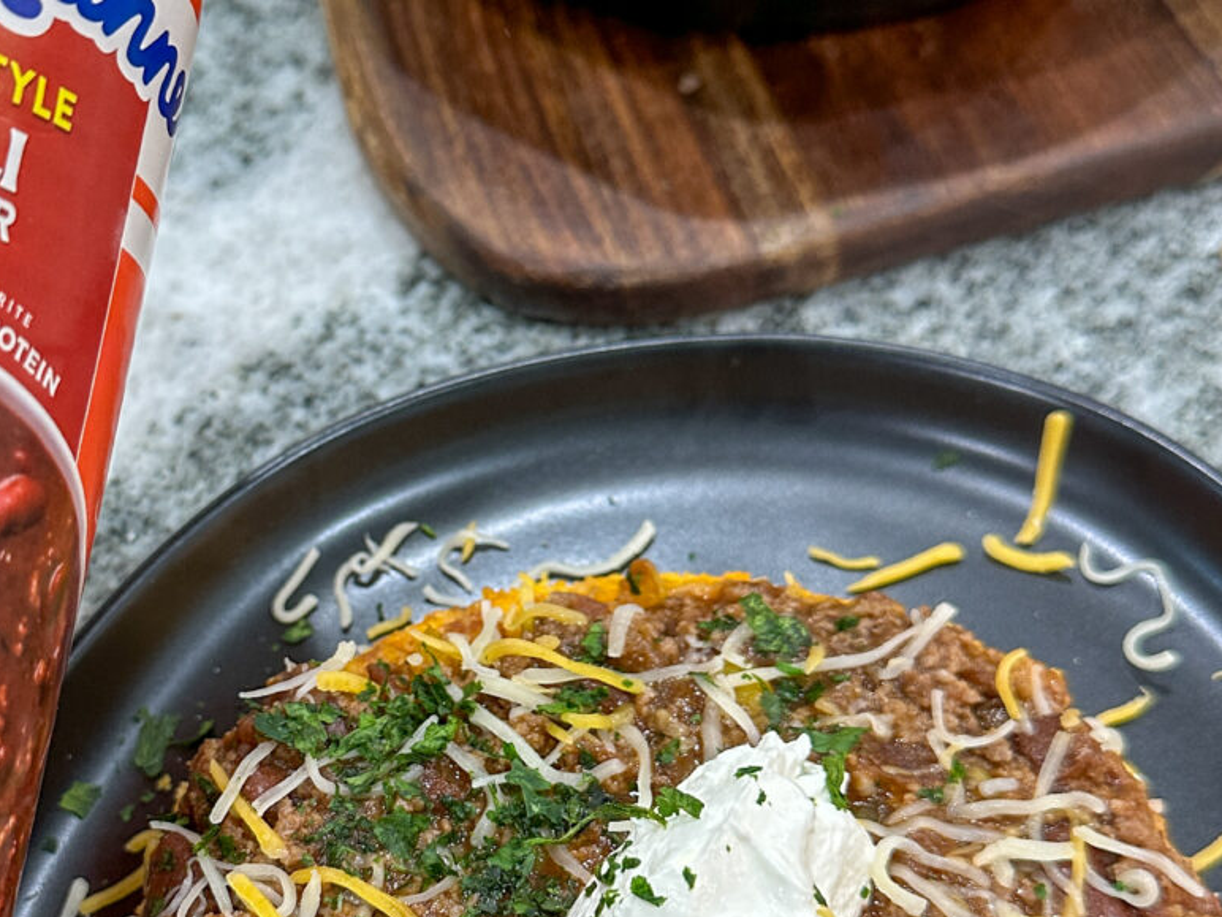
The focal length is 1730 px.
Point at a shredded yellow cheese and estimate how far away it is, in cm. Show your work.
Pixel: (561, 661)
Endpoints: (488, 645), (641, 686)
Span in pixels = √((641 − 488)² + (686 − 645)²) = 158 px
True span ≈ 2.8 cm
Distance = focal length × true span ÷ span in pixels = 1730 × 2.8 ÷ 158 = 30.7 cm
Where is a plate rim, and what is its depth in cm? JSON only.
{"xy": [785, 341], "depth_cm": 33.6}
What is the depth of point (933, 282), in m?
0.379
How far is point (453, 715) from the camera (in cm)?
29.6
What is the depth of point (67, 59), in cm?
22.7
